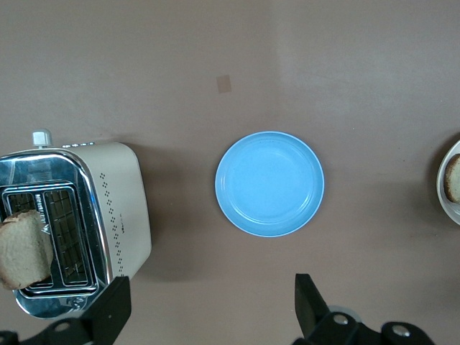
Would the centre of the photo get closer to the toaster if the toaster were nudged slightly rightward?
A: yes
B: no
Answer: A
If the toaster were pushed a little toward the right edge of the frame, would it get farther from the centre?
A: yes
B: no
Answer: B
